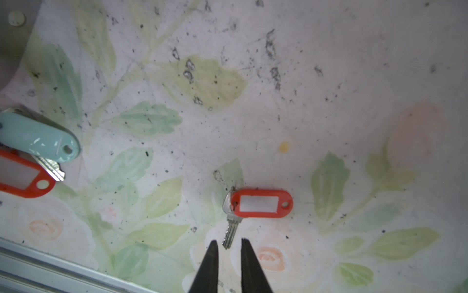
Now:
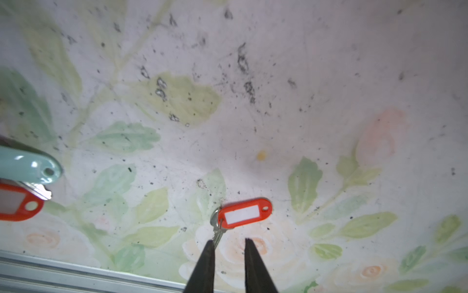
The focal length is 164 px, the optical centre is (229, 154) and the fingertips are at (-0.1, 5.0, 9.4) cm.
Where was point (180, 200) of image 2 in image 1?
[193, 193]
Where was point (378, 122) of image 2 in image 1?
[410, 117]
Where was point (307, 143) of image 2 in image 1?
[333, 136]
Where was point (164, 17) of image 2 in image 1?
[201, 3]
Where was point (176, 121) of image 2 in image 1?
[199, 104]
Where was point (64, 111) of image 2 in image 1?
[95, 88]
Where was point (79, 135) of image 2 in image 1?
[103, 113]
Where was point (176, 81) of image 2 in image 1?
[204, 63]
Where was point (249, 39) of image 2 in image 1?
[277, 26]
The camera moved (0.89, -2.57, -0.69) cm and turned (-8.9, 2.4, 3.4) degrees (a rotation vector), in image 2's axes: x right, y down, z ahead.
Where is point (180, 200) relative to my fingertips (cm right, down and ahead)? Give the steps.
Same point in image 1: (193, 193)
Lens distortion: small
Corrected for the turn = (193, 193) rotated by (8.9, -2.4, -3.4) degrees = (188, 169)
Disparity in y = 169 - 200 = -31 px
Pixels from centre = 169 - 154 = 15 px
Depth = (focal length * move down - pixels from centre * move ahead) / disparity = (164 * (-2.57) - 15 * (-0.69)) / (-31) = (-421.48 - (-10.35)) / (-31) = -411.13 / (-31) = 13.3 cm
Right of the camera ≈ -4.0 cm
Down from the camera ≈ 3.5 cm
Offset = (right, down, depth) - fingertips = (-4.0, 3.5, 13.3) - (-0.1, 5.0, 9.4) = (-3.9, -1.5, 3.9) cm
Between the fingers? no
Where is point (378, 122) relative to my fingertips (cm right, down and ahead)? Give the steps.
Same point in image 1: (410, 117)
Lens distortion: small
Corrected for the turn = (410, 117) rotated by (8.9, -2.4, -3.4) degrees = (401, 81)
Disparity in y = 81 - 122 = -41 px
Pixels from centre = 81 - 154 = -73 px
Depth = (focal length * move down - pixels from centre * move ahead) / disparity = (164 * (-2.57) - (-73) * (-0.69)) / (-41) = (-421.48 - 50.37) / (-41) = -471.85 / (-41) = 11.5 cm
Right of the camera ≈ 10.5 cm
Down from the camera ≈ -2.1 cm
Offset = (right, down, depth) - fingertips = (10.5, -2.1, 11.5) - (-0.1, 5.0, 9.4) = (10.6, -7.1, 2.1) cm
Between the fingers? no
